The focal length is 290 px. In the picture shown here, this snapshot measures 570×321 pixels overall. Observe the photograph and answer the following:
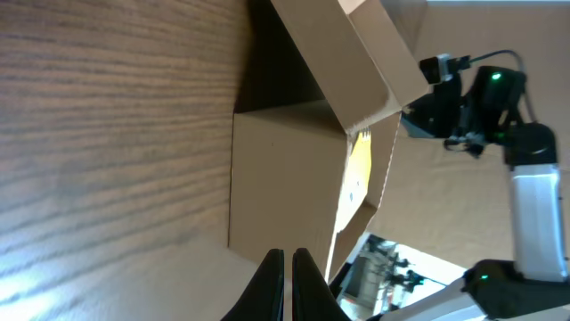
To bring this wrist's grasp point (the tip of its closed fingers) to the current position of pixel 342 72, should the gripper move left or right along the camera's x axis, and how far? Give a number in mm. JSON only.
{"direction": "right", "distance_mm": 34}

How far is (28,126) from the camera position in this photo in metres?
0.122

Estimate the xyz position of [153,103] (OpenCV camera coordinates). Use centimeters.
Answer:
(-8.0, -3.4, 17.2)

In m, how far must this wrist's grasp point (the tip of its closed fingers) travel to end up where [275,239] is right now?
0.150

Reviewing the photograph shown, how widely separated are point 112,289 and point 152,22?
16.2 centimetres

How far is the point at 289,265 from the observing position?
0.240m

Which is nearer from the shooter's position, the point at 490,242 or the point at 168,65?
the point at 168,65

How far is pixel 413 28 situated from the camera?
82.6 centimetres

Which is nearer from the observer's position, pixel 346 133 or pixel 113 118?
pixel 113 118

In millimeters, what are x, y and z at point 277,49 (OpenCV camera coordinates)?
(-9, -104, 269)

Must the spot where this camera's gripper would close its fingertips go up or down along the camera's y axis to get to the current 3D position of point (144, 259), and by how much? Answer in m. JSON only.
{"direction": "down", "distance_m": 0.033}

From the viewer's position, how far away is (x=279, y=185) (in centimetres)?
22.4

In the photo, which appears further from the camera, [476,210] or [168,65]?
[476,210]

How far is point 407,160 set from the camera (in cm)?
100.8

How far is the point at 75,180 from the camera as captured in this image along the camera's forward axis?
0.473 feet

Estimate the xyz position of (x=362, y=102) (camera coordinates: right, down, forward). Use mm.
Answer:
(45, -35, 173)

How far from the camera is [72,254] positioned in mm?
152

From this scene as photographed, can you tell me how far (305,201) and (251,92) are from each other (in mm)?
106

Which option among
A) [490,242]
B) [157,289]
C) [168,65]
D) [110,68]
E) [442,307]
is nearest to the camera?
[110,68]

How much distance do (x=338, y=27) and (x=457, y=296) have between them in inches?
20.86

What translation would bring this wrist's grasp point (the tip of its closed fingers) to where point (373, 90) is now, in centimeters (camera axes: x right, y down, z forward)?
(5.2, -7.5, 7.4)

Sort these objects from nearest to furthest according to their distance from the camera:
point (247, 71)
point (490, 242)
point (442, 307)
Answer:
point (247, 71)
point (442, 307)
point (490, 242)

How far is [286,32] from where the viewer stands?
0.905 feet

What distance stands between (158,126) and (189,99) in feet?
0.095

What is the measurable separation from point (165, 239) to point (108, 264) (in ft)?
0.135

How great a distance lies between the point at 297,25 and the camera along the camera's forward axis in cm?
18.2
